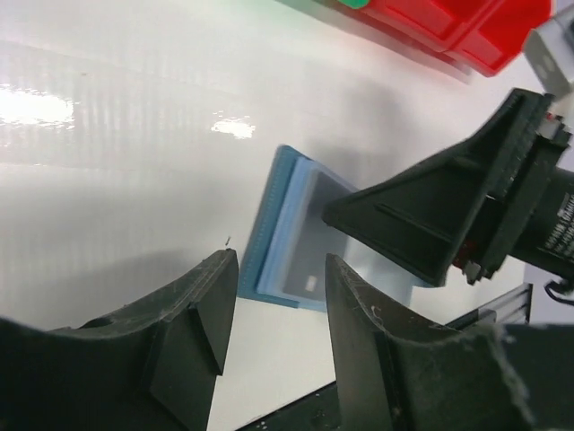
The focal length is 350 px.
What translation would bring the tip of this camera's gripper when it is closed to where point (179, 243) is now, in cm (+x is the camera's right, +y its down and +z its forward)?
(-5.6, -0.2, 4.6)

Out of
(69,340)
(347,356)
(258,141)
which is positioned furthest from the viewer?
(258,141)

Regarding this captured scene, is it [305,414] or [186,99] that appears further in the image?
[305,414]

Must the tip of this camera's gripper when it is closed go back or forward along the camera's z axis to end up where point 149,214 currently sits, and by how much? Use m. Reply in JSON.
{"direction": "forward", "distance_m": 0.034}

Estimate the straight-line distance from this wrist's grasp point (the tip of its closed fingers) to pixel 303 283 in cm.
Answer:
10.6

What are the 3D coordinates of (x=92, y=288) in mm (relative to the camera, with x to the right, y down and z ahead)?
(-95, 35, 169)

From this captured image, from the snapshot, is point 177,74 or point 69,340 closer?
point 69,340

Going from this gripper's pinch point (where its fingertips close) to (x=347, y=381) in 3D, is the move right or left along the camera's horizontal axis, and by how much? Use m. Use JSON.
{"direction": "right", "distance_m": 0.019}

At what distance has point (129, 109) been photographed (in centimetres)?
17.1

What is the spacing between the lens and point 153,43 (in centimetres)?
17.6

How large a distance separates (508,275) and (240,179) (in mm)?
570

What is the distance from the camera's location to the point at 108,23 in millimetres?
162

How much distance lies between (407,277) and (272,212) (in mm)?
201

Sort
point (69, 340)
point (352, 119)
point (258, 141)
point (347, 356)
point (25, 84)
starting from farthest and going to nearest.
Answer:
point (352, 119) → point (258, 141) → point (25, 84) → point (347, 356) → point (69, 340)

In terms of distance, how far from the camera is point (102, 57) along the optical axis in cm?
16.2

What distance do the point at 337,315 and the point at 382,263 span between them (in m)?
0.239

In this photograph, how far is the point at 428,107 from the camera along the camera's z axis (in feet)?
1.170

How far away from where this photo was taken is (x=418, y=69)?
0.337 meters

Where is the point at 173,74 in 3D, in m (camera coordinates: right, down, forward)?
(-0.060, -0.076, 0.184)

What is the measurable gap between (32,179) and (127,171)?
0.039 meters

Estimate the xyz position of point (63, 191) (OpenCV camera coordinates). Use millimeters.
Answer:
(-102, -12, 157)

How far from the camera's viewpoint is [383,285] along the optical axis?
1.095 ft

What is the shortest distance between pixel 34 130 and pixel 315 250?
178mm

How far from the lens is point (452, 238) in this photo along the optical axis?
17.8 cm

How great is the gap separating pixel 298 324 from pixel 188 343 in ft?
0.631

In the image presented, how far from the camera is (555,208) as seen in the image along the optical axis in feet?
0.572

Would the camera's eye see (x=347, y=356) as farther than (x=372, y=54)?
No
